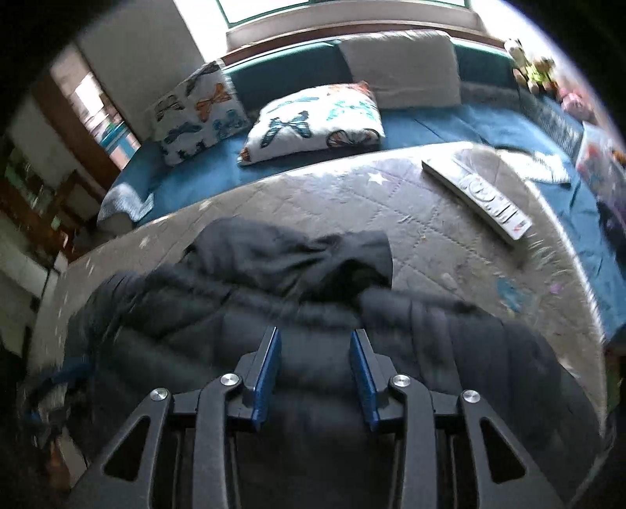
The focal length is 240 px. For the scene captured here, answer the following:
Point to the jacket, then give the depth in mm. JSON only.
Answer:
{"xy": [274, 282], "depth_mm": 169}

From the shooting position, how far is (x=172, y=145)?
1.10 m

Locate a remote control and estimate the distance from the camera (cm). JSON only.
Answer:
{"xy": [481, 196], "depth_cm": 20.0}

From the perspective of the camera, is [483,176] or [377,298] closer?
[377,298]

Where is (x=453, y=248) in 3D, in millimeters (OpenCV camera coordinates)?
(128, -21, 194)

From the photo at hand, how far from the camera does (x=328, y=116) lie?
30.98 inches

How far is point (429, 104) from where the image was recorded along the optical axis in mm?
895

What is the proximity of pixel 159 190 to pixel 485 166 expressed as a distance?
4.619 feet

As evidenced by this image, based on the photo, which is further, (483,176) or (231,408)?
(483,176)

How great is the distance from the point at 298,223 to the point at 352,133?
675 mm

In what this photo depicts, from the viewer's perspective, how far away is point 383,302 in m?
0.14

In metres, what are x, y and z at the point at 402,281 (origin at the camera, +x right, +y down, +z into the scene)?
(0.073, 0.008, 0.191)

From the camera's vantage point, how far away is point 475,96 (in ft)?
2.82

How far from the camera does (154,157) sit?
1.11 meters

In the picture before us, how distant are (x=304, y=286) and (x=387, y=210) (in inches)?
5.24

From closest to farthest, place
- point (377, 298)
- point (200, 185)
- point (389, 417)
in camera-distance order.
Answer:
point (389, 417)
point (377, 298)
point (200, 185)

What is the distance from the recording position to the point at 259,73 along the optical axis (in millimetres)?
974

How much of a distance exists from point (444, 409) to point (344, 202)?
0.23m

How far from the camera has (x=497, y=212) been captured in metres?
0.18
